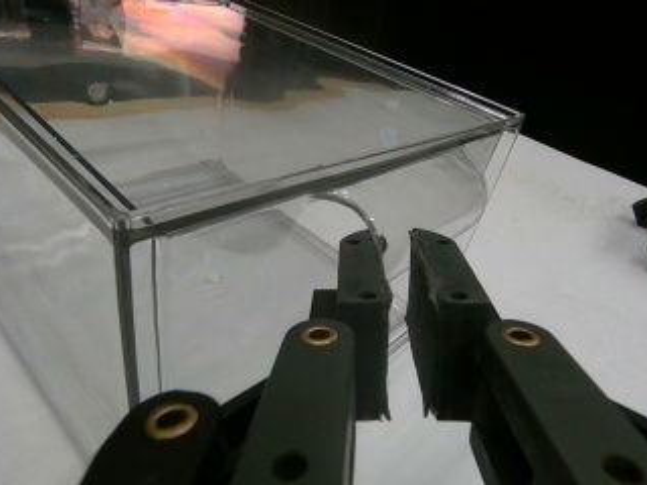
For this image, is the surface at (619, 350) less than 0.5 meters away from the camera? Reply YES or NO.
YES
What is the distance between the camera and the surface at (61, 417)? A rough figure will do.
0.15 meters
